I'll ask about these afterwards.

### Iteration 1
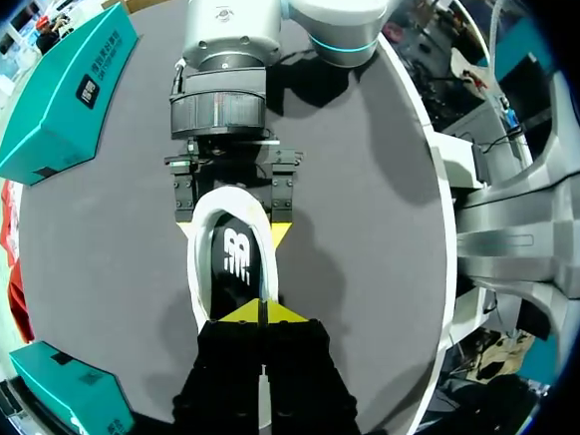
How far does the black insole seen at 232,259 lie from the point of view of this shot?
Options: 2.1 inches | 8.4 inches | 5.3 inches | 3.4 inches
8.4 inches
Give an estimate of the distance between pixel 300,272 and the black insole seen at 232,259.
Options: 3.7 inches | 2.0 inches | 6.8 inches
3.7 inches
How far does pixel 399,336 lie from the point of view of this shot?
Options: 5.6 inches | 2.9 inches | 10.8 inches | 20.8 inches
10.8 inches

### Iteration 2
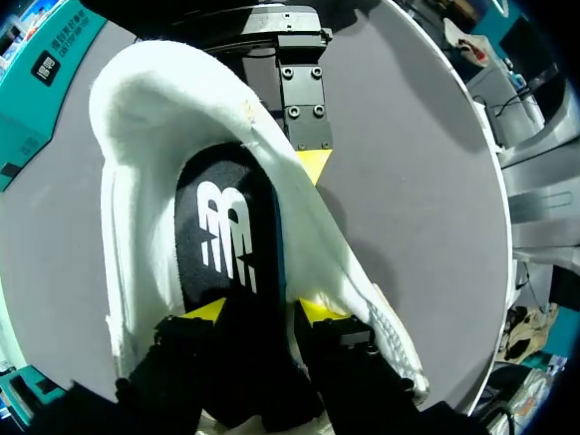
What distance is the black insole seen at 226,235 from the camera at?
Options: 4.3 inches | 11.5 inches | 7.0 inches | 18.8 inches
4.3 inches
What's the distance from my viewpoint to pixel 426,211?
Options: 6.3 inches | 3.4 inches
6.3 inches
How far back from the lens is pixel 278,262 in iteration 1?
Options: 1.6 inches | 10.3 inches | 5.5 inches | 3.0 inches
10.3 inches
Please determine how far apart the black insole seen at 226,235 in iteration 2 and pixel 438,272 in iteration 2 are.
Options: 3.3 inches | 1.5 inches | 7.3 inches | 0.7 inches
7.3 inches
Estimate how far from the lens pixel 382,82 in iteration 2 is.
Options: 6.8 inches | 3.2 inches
6.8 inches
